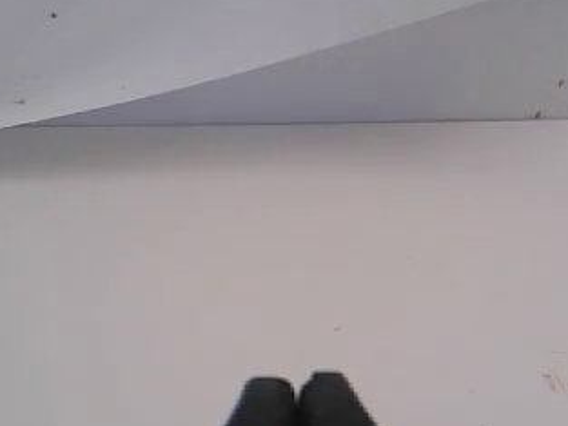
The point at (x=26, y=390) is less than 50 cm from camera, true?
yes
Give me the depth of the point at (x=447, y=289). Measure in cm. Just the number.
47.7
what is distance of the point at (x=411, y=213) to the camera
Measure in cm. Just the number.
55.0
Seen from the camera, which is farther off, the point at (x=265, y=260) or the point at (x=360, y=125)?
point at (x=360, y=125)
